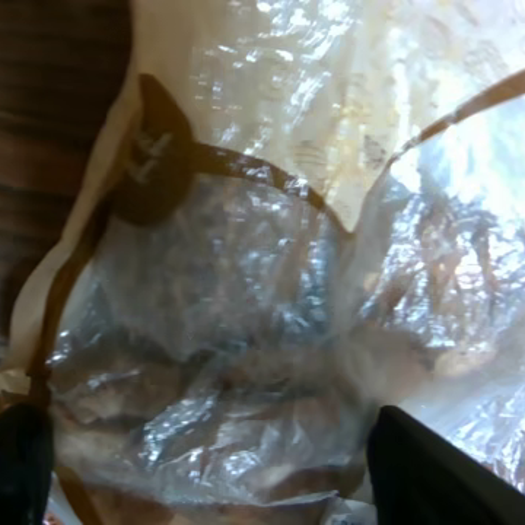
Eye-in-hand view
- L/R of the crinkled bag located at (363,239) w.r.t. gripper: right
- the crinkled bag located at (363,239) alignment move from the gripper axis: 3.5 cm right / 3.2 cm up
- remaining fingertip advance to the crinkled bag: 2.2 cm
